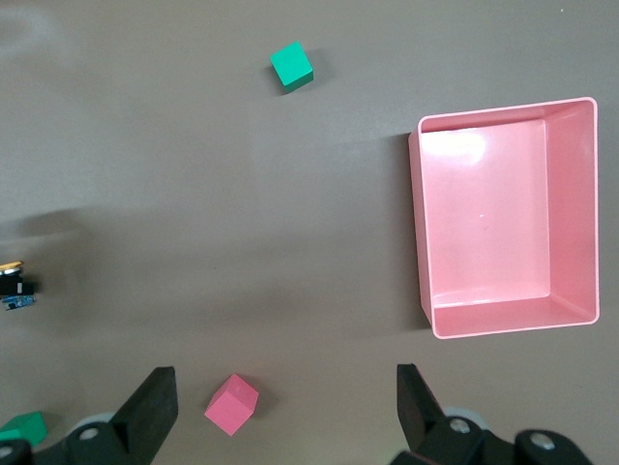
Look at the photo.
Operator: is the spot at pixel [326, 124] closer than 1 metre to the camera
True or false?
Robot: True.
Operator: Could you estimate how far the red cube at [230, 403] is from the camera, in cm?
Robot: 61.8 centimetres.
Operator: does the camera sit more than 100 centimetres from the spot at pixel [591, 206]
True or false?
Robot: False.
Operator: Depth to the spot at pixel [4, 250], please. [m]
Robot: 0.654 metres.
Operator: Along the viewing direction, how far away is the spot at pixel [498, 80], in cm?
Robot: 59.1 centimetres.
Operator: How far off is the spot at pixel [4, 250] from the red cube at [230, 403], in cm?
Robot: 48.1 centimetres.
